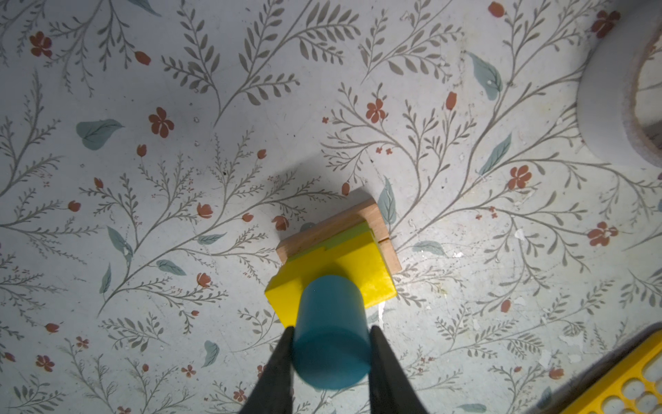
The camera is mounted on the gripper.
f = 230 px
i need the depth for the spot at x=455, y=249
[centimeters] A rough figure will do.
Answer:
17
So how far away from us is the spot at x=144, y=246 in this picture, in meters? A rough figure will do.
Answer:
0.18
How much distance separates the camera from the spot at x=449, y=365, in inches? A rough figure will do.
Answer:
8
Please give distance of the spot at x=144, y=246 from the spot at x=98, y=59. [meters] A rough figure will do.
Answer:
0.12
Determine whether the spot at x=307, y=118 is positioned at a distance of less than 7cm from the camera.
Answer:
No
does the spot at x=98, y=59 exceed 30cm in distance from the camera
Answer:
No
